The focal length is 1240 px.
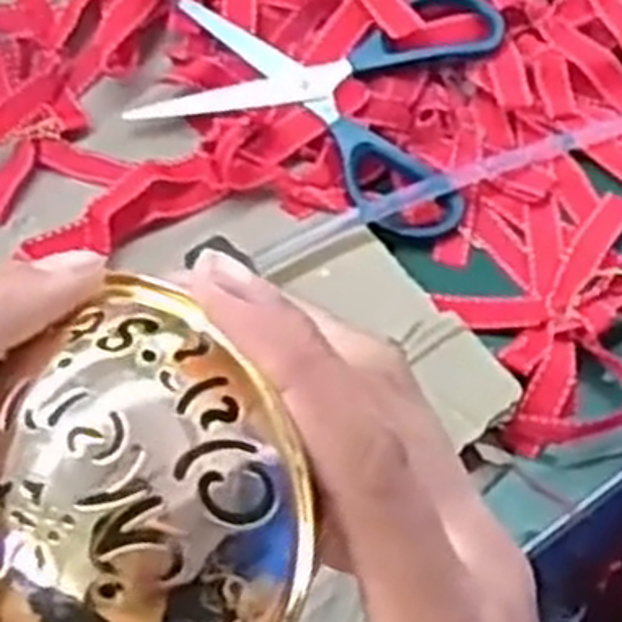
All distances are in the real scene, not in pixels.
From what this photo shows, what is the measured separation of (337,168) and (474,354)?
0.360 ft

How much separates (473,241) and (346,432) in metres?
0.309

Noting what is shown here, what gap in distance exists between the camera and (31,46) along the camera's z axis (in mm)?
546

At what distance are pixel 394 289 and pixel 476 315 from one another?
1.35 inches

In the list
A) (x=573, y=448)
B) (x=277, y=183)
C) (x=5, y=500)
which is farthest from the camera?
(x=277, y=183)

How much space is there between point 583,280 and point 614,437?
0.069m

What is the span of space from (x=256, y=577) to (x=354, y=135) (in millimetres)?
315

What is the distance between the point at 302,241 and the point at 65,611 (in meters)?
0.300

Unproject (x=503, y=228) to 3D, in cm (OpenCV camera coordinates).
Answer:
(8.2, -3.5, 52.3)

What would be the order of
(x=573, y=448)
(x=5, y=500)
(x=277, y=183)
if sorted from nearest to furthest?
1. (x=5, y=500)
2. (x=573, y=448)
3. (x=277, y=183)

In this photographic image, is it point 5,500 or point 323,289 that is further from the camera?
point 323,289

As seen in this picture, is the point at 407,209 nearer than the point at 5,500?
No

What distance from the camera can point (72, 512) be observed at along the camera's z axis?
0.211 metres

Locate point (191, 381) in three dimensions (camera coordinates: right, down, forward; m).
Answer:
(-0.021, 0.013, 0.222)

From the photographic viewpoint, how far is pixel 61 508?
0.696 ft

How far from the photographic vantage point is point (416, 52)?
53.3cm

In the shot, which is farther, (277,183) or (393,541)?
(277,183)

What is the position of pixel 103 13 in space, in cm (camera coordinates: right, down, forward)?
(-9.1, -13.0, 54.5)

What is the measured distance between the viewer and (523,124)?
53.8 centimetres

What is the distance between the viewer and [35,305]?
0.744ft

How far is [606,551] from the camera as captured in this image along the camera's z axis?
1.102m

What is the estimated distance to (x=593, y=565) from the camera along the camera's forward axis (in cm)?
107.4

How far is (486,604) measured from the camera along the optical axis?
24.5 centimetres
